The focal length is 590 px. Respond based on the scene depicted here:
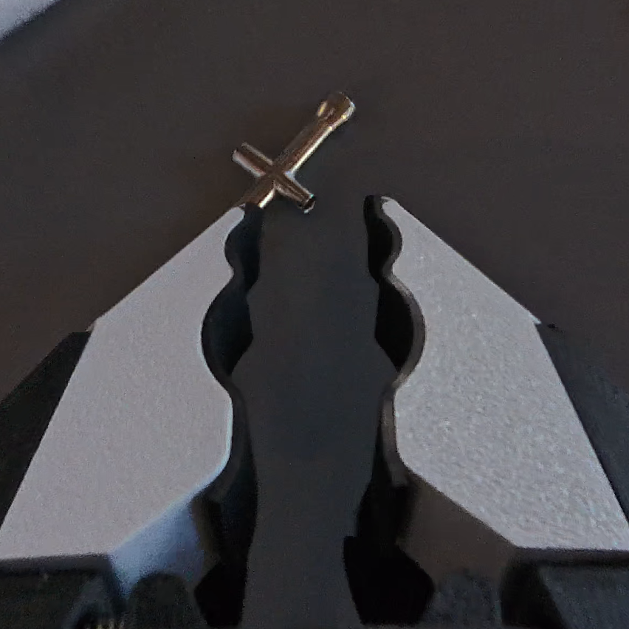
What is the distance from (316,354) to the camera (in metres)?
0.15

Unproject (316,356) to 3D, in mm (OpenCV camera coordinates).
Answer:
(1, 10, 155)

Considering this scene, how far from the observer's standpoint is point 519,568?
65 millimetres

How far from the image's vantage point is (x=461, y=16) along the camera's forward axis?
0.17m

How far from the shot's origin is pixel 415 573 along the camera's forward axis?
144mm

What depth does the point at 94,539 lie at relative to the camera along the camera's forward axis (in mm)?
68

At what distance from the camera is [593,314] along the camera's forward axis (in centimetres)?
15.1

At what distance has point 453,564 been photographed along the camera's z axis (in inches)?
2.80

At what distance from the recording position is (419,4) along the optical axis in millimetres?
171

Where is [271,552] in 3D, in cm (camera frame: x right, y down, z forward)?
(-1.0, 5.5, 14.7)

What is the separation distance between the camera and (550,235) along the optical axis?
0.15m

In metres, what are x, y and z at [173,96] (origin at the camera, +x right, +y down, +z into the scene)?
(-0.041, -0.066, 0.172)
